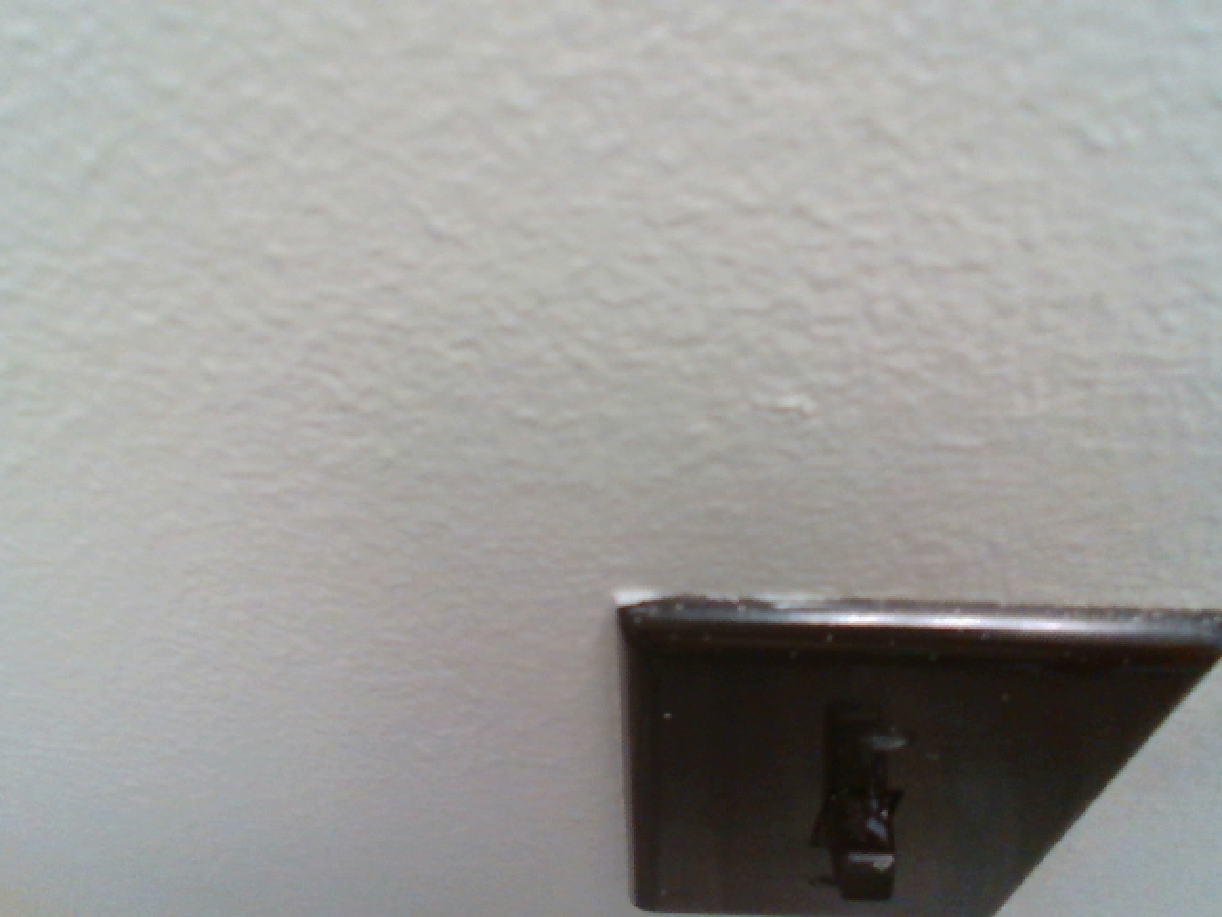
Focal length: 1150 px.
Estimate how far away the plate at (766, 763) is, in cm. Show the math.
True size ≈ 6.7 cm
Opposite edges: (627, 751), (1122, 767)
Size in pixels = √((1122 − 627)² + (767 − 751)²) = 495 px
Distance = focal length × true size / size in pixels = 1150 × 6.7 / 495 = 15.6 cm
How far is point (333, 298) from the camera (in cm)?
9.6
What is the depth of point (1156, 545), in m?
0.12
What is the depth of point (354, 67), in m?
0.08
